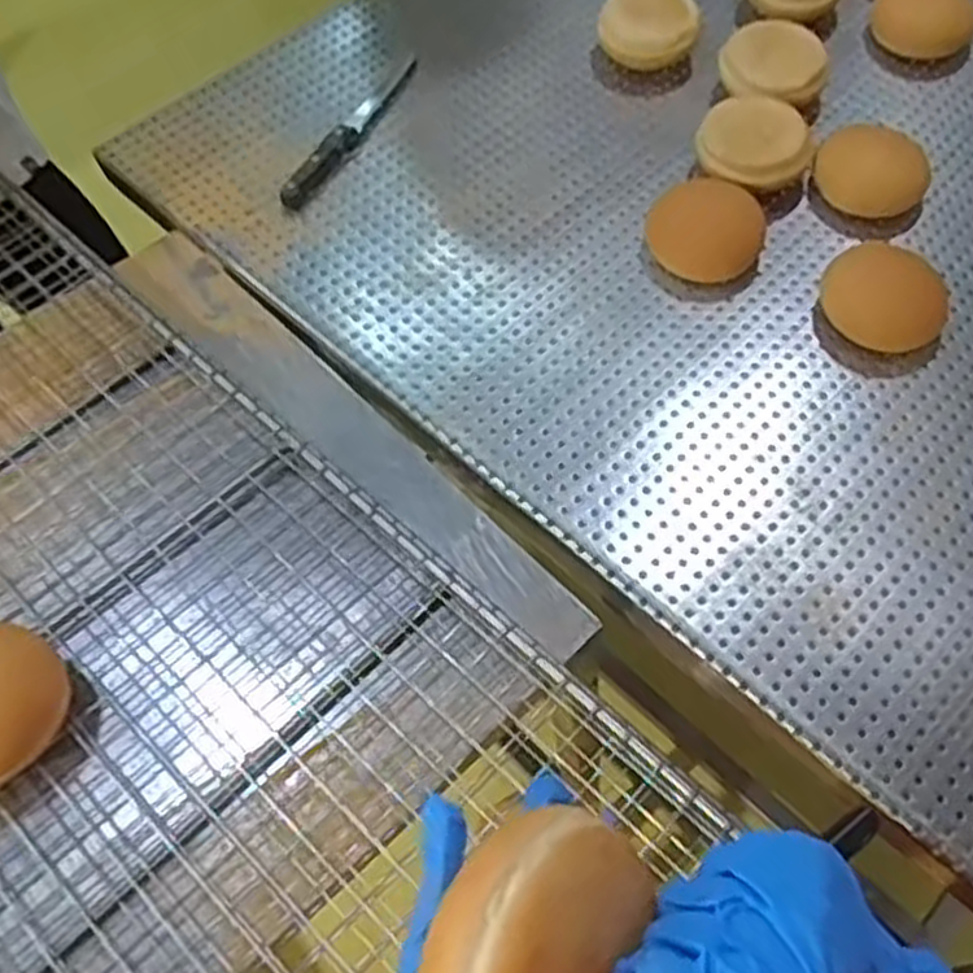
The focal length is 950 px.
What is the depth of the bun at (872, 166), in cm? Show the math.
Opposite edges: (812, 172), (931, 172)
Physical size ≈ 10.6 cm
Size in pixels = 931 − 812 = 119 px
Depth = focal length × physical size / size in pixels = 950 × 10.6 / 119 = 84.6 cm
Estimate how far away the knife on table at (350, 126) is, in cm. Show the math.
Opposite edges: (418, 60), (282, 205)
Physical size ≈ 17.9 cm
Size in pixels = √((418 − 282)² + (205 − 60)²) = 199 px
Depth = focal length × physical size / size in pixels = 950 × 17.9 / 199 = 85.5 cm
